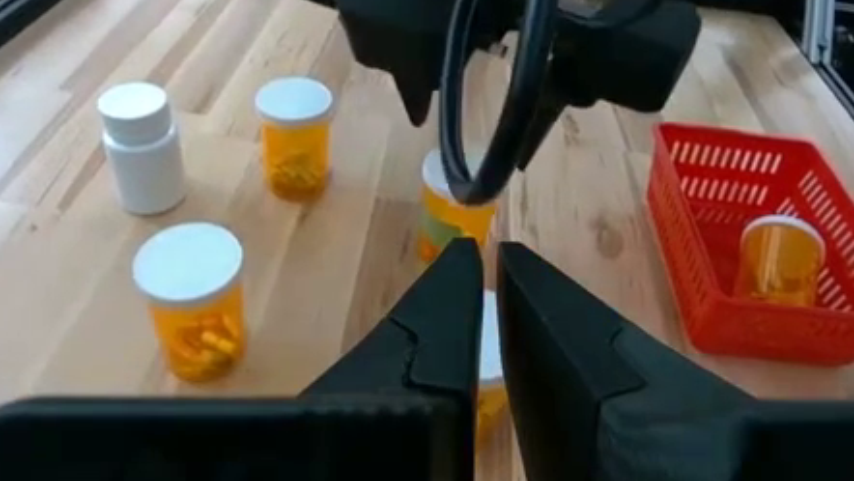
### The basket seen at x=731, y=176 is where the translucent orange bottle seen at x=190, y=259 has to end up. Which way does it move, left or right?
right

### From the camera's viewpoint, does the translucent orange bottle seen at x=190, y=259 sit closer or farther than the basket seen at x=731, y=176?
closer

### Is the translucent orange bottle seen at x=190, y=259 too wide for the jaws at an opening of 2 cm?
yes

